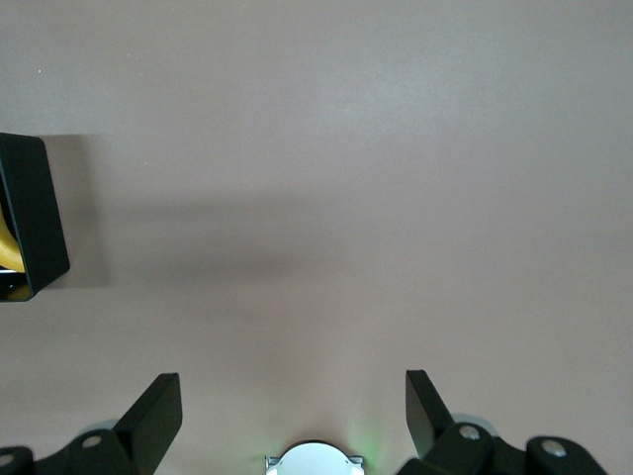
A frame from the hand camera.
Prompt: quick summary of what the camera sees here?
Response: A mostly bare, pale grey surface with a black open container holding something yellow at the left edge, and two black gripper fingers with a white rounded part between them at the bottom.

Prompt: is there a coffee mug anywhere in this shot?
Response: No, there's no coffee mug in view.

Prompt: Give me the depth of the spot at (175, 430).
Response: 14.8 cm

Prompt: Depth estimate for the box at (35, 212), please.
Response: 55.8 cm

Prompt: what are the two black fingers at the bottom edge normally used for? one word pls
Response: Gripping

